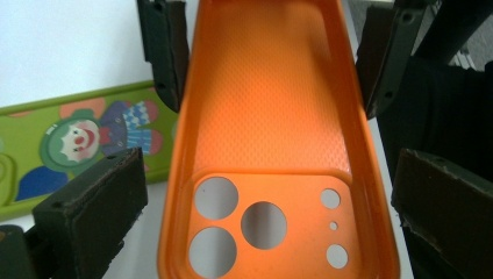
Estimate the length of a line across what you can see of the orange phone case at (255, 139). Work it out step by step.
Real size ≈ 6.6 cm
Endpoints: (176, 139), (371, 139)
Size in the image = 371 - 176 = 195 px
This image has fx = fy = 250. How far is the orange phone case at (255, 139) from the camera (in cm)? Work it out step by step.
Distance = focal length · real size / size in the image = 250 · 6.6 / 195 = 8.5 cm
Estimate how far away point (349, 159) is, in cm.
9.1
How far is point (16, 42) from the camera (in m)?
0.208
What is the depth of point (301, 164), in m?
0.090
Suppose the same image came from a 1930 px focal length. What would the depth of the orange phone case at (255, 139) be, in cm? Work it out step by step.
Distance = focal length · real size / size in the image = 1930 · 6.6 / 195 = 65.3 cm
